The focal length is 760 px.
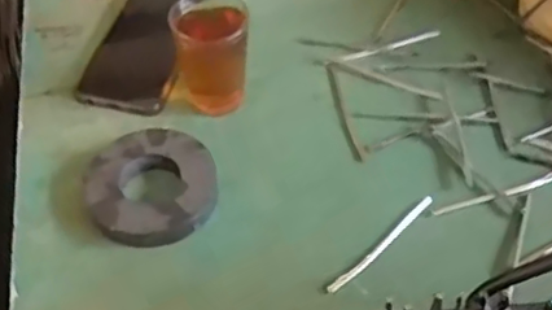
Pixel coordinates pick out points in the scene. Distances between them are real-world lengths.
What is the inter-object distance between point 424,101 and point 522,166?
95 mm

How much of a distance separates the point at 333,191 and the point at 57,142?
21.9 centimetres

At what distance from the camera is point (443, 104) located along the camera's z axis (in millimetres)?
608

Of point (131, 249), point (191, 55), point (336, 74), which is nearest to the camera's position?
point (131, 249)

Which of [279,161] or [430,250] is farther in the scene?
[279,161]

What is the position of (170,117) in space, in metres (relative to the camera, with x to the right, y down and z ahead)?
(-0.085, -0.030, 0.605)

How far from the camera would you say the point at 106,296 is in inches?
19.31

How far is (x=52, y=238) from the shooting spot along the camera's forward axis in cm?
52.5

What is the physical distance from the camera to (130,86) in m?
0.87

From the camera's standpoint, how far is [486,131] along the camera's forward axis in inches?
22.91

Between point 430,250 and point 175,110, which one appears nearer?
point 430,250

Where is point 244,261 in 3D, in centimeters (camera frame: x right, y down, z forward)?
(-2.2, 7.2, 51.3)

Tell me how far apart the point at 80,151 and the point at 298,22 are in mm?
230

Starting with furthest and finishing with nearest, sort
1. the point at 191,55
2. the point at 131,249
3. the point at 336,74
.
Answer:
the point at 336,74
the point at 191,55
the point at 131,249

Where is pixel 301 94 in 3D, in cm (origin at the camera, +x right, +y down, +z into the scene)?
(2.0, -4.9, 62.3)

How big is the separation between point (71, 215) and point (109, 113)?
0.345 feet

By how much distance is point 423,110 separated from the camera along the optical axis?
610mm

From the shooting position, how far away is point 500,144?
578 mm

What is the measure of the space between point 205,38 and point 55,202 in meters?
0.16

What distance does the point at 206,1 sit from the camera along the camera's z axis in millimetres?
570

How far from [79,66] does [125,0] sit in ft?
0.29

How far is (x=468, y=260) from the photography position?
1.691 feet

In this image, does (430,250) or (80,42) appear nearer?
(430,250)
